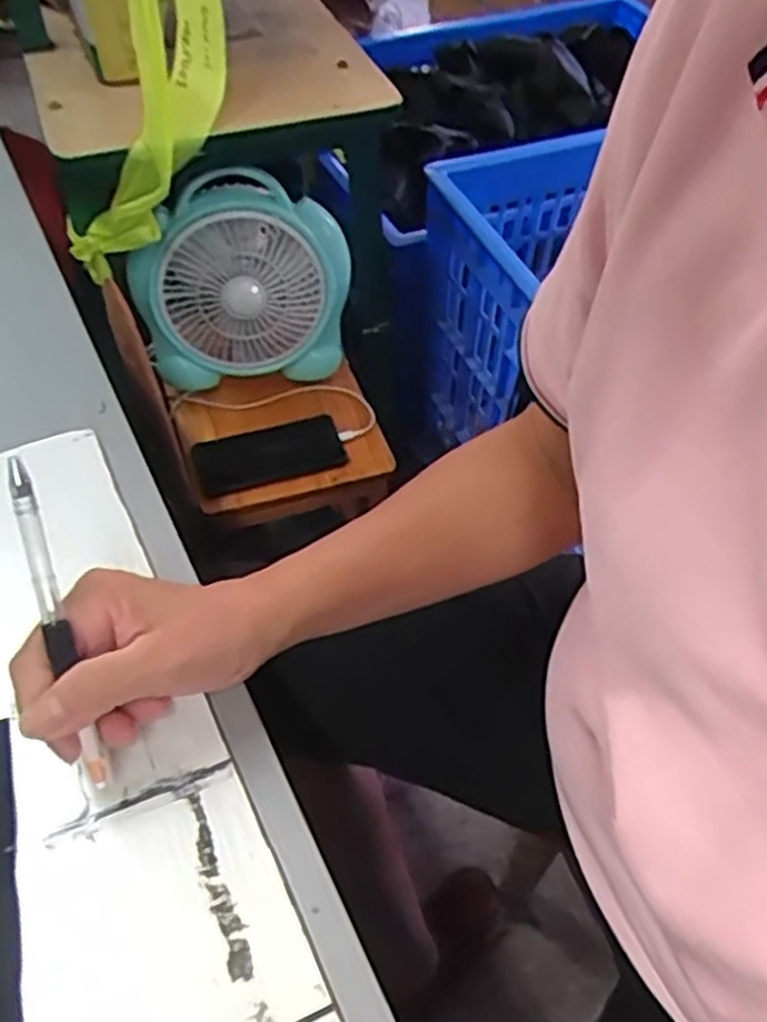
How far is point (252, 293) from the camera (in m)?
0.890
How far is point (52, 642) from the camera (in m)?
0.335
